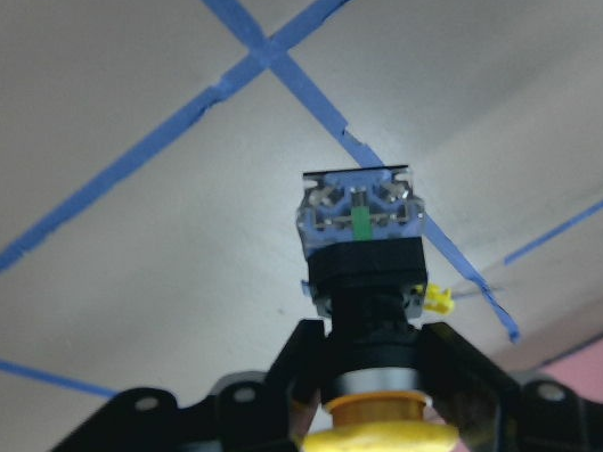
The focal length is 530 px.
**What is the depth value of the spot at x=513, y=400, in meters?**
0.104

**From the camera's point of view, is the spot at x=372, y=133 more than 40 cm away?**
no

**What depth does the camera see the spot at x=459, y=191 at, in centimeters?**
30.0

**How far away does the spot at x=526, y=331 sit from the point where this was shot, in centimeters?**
46.5

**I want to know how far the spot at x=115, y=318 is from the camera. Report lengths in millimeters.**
308

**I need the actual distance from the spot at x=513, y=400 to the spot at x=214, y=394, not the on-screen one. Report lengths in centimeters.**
6.0

